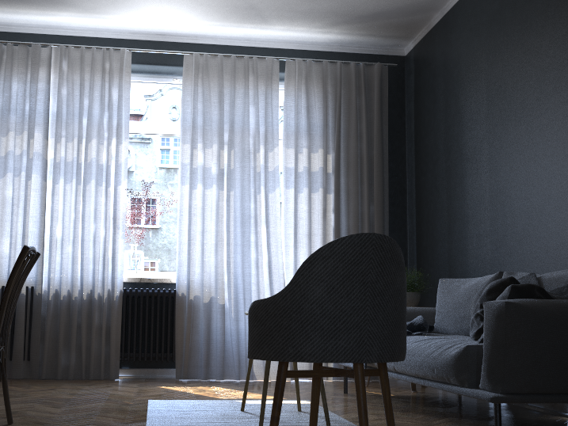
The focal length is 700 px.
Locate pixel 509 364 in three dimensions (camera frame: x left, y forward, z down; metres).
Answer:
(-0.88, 2.78, 0.59)

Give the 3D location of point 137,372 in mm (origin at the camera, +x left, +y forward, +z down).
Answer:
(1221, 5762, 1332)

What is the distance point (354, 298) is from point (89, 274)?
12.1 feet

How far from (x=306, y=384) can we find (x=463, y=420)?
200cm

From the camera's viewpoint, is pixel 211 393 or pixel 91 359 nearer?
pixel 211 393

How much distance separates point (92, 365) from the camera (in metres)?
5.51

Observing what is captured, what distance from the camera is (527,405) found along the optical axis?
4248 mm

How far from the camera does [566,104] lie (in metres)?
4.02

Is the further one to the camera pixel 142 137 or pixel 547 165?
pixel 142 137

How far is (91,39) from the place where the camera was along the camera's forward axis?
6.13 m

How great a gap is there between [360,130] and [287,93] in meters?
0.72

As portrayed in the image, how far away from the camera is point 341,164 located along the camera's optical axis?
20.2 ft

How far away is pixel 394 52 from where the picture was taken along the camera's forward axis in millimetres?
6608

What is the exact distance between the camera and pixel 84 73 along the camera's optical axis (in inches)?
231

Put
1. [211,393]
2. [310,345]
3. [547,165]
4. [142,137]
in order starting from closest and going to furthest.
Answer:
[310,345] → [547,165] → [211,393] → [142,137]

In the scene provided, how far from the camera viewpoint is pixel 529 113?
4.41 m

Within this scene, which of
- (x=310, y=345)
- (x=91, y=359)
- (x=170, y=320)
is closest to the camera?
(x=310, y=345)

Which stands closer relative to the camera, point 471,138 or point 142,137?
point 471,138

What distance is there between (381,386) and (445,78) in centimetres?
354

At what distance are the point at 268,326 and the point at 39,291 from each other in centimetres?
358

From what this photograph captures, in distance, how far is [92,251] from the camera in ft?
18.7

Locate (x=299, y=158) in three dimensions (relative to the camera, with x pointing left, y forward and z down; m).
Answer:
(-0.13, 6.07, -0.47)

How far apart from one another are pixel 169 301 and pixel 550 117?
126 inches
